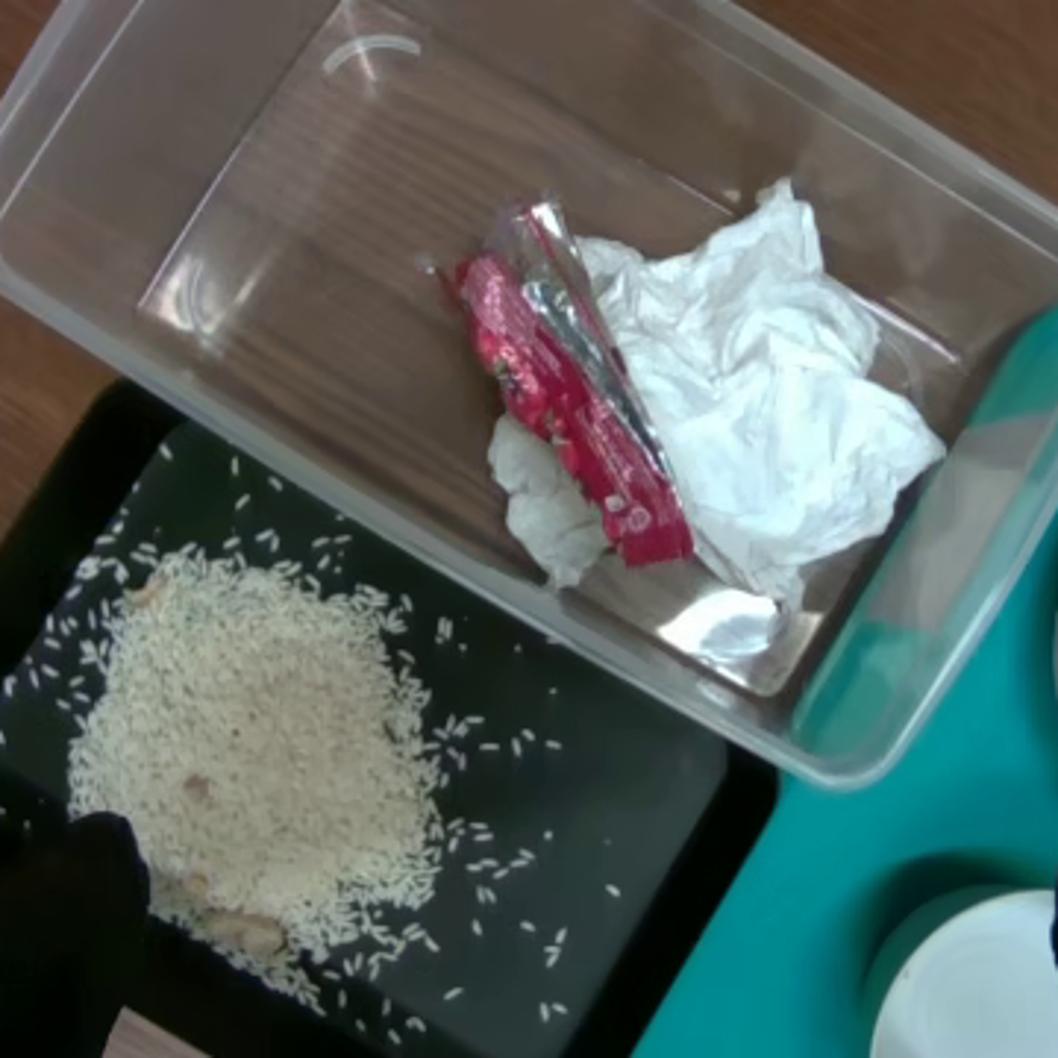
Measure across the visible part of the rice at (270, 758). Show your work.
Physical size: about 13.2 cm
Opposite edges: (203, 936), (331, 598)
Size in pixels = sqrt((331 - 203)^2 + (936 - 598)^2) = 361 px
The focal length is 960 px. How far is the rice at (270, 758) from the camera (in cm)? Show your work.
Depth = focal length * physical size / size in pixels = 960 * 13.2 / 361 = 35.1 cm
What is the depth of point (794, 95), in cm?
29.8
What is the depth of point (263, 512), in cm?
36.0
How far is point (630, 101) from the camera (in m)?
0.354
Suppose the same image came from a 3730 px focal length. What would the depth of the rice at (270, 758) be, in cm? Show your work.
Depth = focal length * physical size / size in pixels = 3730 * 13.2 / 361 = 136.4 cm
